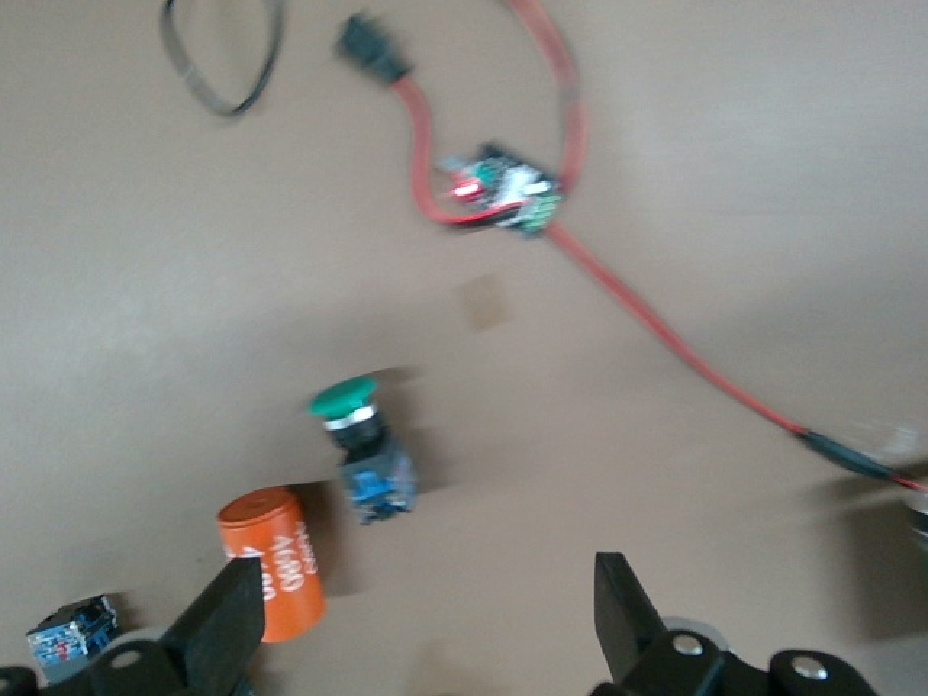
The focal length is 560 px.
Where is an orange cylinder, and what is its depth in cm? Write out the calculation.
Position in the image: (274, 563)
Endpoints: (252, 492), (292, 636)
Size in pixels = sqrt((292 - 252)^2 + (636 - 492)^2) = 149 px
Actual size ≈ 8.8 cm
Depth = focal length * actual size / size in pixels = 560 * 8.8 / 149 = 33.1 cm
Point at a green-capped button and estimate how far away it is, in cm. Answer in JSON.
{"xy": [358, 438], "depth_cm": 31.0}
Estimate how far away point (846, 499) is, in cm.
33.4
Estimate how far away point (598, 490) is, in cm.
34.2
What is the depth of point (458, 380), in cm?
33.4
